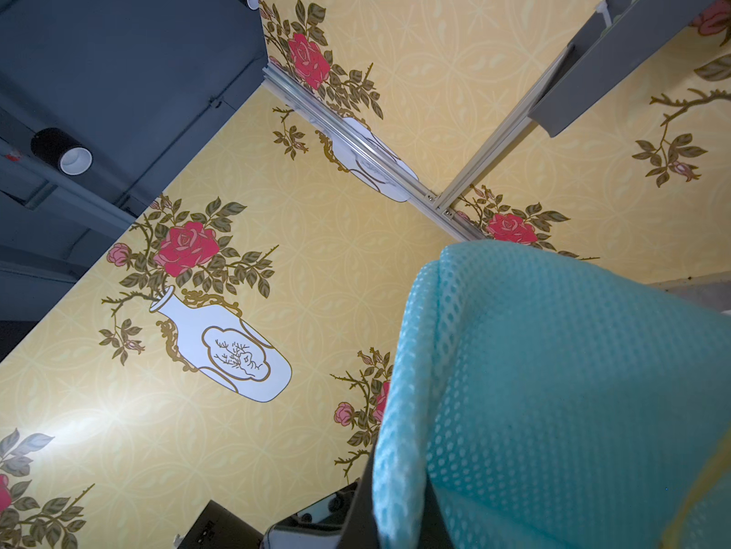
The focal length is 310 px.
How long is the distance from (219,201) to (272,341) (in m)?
0.327

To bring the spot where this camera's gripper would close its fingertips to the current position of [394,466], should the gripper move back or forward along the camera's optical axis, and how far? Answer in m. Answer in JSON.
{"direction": "back", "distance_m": 0.027}

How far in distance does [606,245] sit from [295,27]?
2.436 ft

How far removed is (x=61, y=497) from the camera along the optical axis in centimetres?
61.3

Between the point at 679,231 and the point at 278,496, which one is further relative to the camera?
the point at 278,496

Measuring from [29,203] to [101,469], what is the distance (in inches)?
85.16

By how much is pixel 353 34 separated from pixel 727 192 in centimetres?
61.5

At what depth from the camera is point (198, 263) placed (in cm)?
71.8

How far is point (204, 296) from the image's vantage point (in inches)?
27.91

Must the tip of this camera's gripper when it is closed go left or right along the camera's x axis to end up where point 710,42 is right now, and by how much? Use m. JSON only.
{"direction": "right", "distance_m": 0.341}

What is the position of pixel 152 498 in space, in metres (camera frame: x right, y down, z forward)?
(-0.413, 0.409, 0.637)

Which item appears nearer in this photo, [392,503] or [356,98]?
[392,503]

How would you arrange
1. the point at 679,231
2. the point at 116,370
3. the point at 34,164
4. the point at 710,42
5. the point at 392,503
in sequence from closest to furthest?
the point at 392,503, the point at 710,42, the point at 679,231, the point at 116,370, the point at 34,164

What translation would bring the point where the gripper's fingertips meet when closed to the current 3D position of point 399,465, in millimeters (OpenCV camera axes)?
(-1, -12, -27)

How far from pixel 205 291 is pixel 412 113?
56.9cm

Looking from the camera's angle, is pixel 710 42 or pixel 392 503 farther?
pixel 710 42

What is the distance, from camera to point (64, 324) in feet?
2.163

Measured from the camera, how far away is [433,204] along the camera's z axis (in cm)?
78.1

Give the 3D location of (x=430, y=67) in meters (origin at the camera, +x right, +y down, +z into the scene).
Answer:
(0.113, -0.326, 0.516)

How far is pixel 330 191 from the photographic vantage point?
0.794 m

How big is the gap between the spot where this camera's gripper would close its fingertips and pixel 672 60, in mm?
479

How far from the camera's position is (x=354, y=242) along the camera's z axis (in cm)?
78.5

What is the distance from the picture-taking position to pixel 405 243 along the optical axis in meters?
0.809

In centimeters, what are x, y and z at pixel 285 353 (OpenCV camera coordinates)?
(-17.8, 16.8, 71.9)

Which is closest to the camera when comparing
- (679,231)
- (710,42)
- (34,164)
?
(710,42)

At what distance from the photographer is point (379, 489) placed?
0.067m
